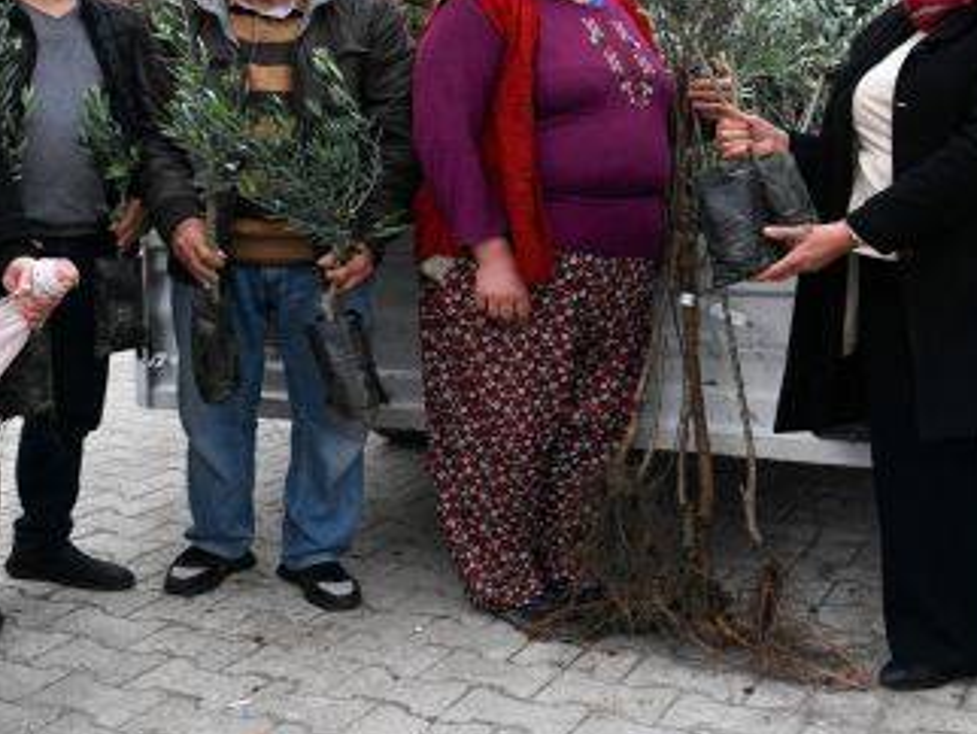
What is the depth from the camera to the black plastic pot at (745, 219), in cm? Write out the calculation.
Edges: (723, 159), (753, 279)
True size across the view ≈ 26.1 cm
Size in pixels = √((753 - 723)² + (279 - 159)²) = 124 px
Focal length ≈ 1510 px
Depth = focal length × true size / size in pixels = 1510 × 26.1 / 124 = 317.8 cm
